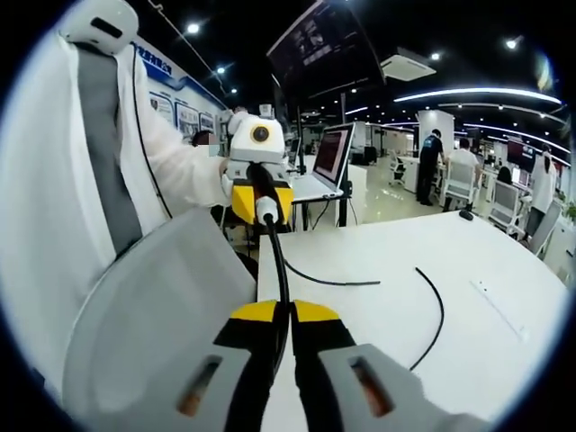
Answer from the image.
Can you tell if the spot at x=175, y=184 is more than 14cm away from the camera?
Yes.

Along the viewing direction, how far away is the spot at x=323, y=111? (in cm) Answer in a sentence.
In camera coordinates, the spot at x=323, y=111 has a depth of 437.5cm.

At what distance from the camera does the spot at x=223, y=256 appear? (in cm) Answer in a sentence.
The camera is separated from the spot at x=223, y=256 by 38.2cm.

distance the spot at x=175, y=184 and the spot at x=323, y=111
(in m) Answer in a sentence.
Going straight from the spot at x=175, y=184 to the spot at x=323, y=111 covers 5.012m.

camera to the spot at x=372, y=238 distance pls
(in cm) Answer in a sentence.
The spot at x=372, y=238 appears at a camera distance of 62.0cm.

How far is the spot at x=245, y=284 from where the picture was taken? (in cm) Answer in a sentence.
The spot at x=245, y=284 appears at a camera distance of 41.3cm.

